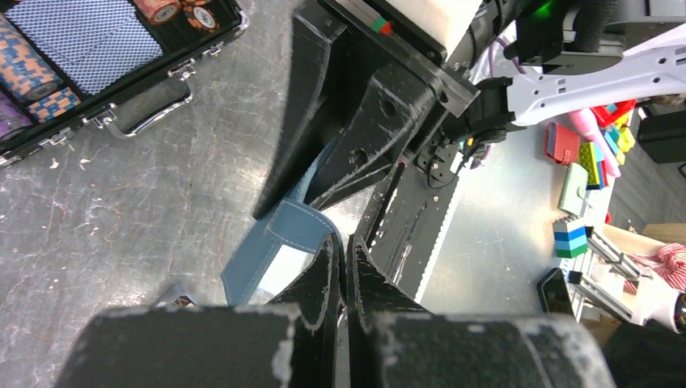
[request] Please tell me the depth of point <503, 82> as seen from the camera.
[1] 800 mm
[2] 469 mm
[reply] [2]
[request] How far is point <436, 179> located from point <23, 90>?
[1] 920 mm
[2] 1613 mm
[3] 525 mm
[4] 2828 mm
[reply] [3]
[request] For point <224, 111> and point <35, 196>, whose distance to the camera is larger?
[1] point <35, 196>
[2] point <224, 111>
[reply] [2]
[request] How far off is point <381, 56> from point <594, 212>?
[1] 2897 mm
[2] 1594 mm
[3] 482 mm
[4] 877 mm
[reply] [4]
[request] Length of the straight line joining point <224, 111> and point <35, 196>?
[1] 118 mm
[2] 210 mm
[3] 66 mm
[reply] [2]
[request] distance from camera to point <436, 179>?
[1] 591 mm
[2] 383 mm
[reply] [1]
[request] Is the distance from the camera to point <594, 212> greater than the distance to point <381, 56>?
[1] Yes
[2] No
[reply] [1]
[request] please estimate depth for point <23, 90>
[1] 530 mm
[2] 311 mm
[3] 183 mm
[reply] [2]
